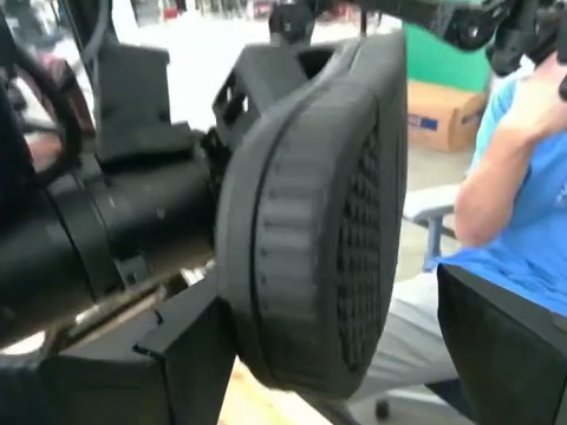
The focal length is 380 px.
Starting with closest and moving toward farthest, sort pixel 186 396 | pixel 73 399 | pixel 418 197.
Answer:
pixel 73 399 → pixel 186 396 → pixel 418 197

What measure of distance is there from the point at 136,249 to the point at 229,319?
0.07 metres

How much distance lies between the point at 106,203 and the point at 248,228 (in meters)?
0.08

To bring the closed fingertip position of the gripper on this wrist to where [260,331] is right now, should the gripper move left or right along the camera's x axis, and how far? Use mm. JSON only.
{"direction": "left", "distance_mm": 24}

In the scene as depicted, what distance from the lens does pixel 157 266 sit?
0.500ft

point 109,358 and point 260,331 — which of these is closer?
point 109,358

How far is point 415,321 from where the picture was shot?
0.67 metres

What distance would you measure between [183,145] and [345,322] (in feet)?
0.30

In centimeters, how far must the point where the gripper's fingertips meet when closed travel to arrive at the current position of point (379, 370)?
67.2

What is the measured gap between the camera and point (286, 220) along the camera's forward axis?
8.1cm

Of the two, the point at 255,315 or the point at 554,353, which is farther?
the point at 255,315

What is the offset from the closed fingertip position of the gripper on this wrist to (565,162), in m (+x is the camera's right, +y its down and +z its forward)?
(0.423, -0.099, 0.456)

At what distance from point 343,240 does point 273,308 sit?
0.070 ft

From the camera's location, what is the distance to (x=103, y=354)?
5.9 centimetres

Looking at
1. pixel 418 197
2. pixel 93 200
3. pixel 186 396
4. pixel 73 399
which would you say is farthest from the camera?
pixel 418 197

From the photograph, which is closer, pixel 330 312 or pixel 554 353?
pixel 554 353

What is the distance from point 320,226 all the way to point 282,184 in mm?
12

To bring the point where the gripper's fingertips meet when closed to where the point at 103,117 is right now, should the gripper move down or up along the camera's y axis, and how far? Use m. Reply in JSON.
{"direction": "up", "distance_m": 0.051}

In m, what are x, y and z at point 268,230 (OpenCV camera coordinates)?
(-0.003, 0.004, 0.082)

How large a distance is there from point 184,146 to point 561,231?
0.66 metres

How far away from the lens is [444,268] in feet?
0.33

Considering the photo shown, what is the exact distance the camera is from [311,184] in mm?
81

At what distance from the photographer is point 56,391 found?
0.129 feet

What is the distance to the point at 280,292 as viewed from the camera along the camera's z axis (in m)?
0.08

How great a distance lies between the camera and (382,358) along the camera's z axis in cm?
69.3

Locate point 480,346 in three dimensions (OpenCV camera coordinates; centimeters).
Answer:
(4.3, 2.9, 8.0)

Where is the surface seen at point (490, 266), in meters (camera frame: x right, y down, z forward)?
(0.377, 0.098, 0.666)
